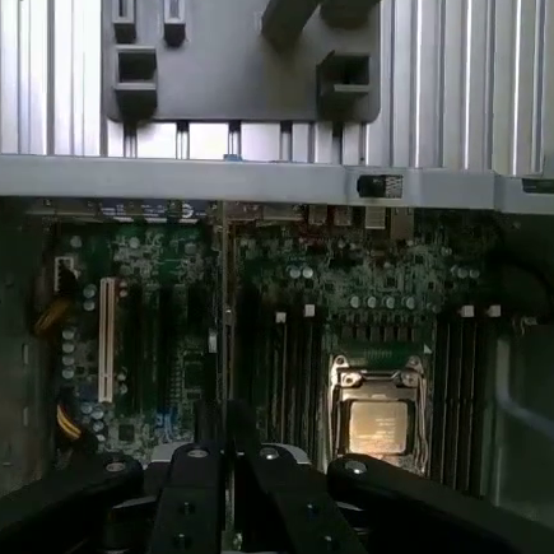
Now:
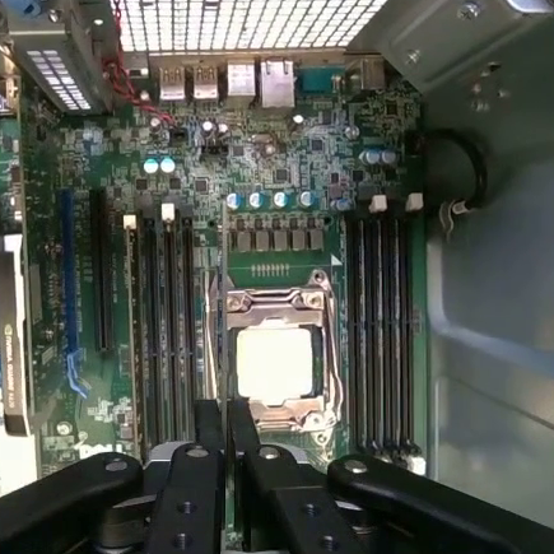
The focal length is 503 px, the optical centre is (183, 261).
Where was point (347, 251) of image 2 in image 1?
[436, 343]
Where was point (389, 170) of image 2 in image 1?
[472, 282]
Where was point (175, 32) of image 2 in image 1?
hidden
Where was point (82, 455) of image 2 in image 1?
hidden
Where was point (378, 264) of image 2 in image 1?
[460, 354]
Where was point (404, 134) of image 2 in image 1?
[484, 253]
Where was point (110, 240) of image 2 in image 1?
[256, 325]
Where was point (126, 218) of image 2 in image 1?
[278, 314]
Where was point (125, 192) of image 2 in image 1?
[270, 289]
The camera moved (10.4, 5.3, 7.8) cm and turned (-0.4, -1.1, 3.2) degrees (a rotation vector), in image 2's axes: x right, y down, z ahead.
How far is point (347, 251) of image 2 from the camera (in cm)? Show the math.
Same point in image 1: (436, 343)
Lens distortion: small
Corrected for the turn = (436, 343) rotated by (0.4, 1.1, -3.2) degrees = (452, 326)
Disparity in x = 452 − 347 = 105 px
Pixels from centre = 452 − 183 = 269 px
Depth = (focal length × move right − pixels from centre × move ahead) ÷ disparity = (503 × 10.4 − 269 × 7.8) ÷ 105 = (5231.2 − 2098.2) ÷ 105 = 3133 ÷ 105 = 29.8 cm
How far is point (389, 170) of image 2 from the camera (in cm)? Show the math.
Same point in image 1: (472, 282)
Lens distortion: small
Corrected for the turn = (472, 282) rotated by (0.4, 1.1, -3.2) degrees = (486, 262)
Disparity in x = 486 − 389 = 97 px
Pixels from centre = 486 − 183 = 303 px
Depth = (focal length × move right − pixels from centre × move ahead) ÷ disparity = (503 × 10.4 − 303 × 7.8) ÷ 97 = (5231.2 − 2363.4) ÷ 97 = 2867.8 ÷ 97 = 29.6 cm
